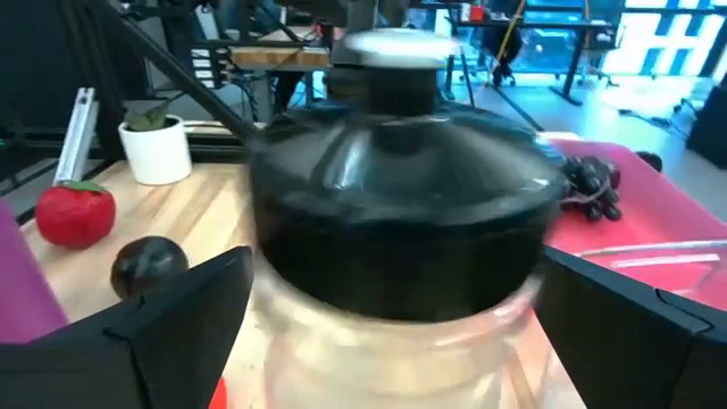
fingertips to the dark round fruit near x=150, y=261 under 46 centimetres? Reply YES or NO.

YES

